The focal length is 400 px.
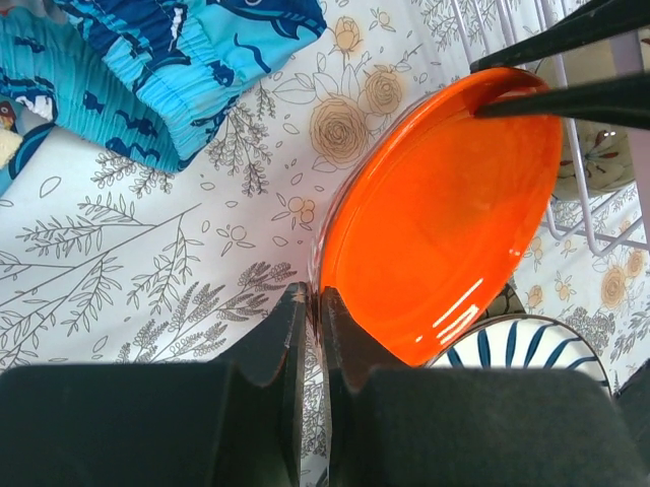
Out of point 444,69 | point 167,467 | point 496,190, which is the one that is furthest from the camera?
point 444,69

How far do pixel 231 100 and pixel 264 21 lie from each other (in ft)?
0.128

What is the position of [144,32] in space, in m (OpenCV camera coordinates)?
(-0.064, -0.079, 0.146)

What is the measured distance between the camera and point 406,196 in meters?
0.169

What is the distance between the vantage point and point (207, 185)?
204mm

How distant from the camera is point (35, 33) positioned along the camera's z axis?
0.154 m

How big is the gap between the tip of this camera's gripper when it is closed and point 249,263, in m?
0.078

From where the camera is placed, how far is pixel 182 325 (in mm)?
205

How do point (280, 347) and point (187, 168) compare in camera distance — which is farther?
point (187, 168)

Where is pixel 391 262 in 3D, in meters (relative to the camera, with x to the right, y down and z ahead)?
(0.033, 0.007, 0.180)

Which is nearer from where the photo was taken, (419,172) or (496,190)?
(419,172)

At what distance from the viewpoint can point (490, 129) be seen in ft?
0.568

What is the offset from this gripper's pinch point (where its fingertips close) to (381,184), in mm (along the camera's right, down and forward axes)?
(27, -43, 10)

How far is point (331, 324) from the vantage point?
0.344 ft

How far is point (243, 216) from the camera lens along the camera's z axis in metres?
0.214

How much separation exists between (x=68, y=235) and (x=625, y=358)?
0.496 m

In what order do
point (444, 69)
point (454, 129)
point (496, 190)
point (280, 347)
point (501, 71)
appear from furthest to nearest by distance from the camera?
point (444, 69) → point (496, 190) → point (454, 129) → point (501, 71) → point (280, 347)

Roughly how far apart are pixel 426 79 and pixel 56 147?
0.706 ft

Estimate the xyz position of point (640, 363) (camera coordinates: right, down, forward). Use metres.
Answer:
(0.343, 0.124, 0.417)

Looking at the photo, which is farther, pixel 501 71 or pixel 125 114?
pixel 125 114

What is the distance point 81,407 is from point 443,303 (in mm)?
198

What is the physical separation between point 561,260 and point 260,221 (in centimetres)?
27.0

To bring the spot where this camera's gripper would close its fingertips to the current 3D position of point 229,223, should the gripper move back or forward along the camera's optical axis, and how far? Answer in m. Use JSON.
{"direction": "forward", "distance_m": 0.061}

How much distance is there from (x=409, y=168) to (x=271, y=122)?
0.089 meters

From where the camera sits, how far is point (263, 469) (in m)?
0.064

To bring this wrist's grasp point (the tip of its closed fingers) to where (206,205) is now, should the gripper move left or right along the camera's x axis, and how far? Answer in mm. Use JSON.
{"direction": "left", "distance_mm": 55}

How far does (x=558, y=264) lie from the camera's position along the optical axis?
0.338 m
